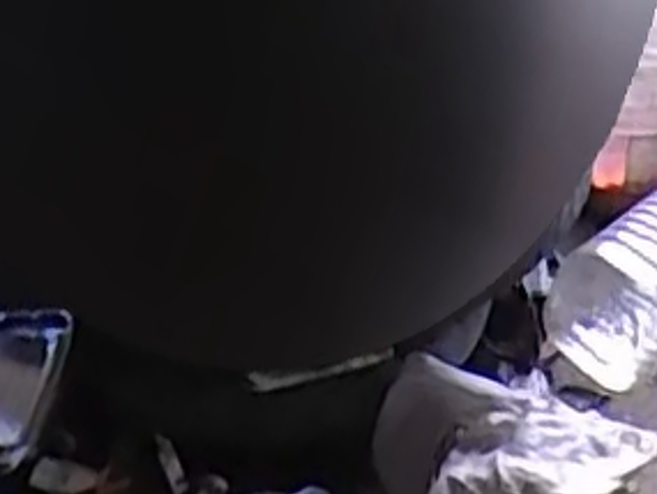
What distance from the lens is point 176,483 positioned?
95.8cm

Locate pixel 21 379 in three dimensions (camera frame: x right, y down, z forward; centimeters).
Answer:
(-21.6, 9.4, 95.6)

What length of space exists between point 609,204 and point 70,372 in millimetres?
539

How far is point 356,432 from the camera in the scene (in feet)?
3.180

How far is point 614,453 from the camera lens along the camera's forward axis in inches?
37.31

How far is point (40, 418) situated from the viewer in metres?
0.957

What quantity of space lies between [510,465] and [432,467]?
0.064m

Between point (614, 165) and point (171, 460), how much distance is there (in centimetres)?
54.3

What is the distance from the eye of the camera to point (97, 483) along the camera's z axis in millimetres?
950

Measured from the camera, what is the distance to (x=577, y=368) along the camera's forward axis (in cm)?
113.2

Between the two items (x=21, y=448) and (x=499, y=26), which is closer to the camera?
(x=499, y=26)

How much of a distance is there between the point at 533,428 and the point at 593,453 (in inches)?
1.96

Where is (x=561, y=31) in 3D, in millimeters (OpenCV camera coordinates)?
(146, -136, 804)

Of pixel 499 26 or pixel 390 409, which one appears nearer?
pixel 499 26

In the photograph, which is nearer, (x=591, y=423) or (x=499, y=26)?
(x=499, y=26)

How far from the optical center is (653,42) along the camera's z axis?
1251 millimetres

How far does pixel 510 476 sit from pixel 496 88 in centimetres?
27.6

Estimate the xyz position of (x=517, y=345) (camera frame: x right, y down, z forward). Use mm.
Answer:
(168, 87, 1144)

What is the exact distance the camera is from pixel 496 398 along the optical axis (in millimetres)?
934

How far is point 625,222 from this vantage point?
1093 millimetres

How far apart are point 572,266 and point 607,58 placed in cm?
28.2
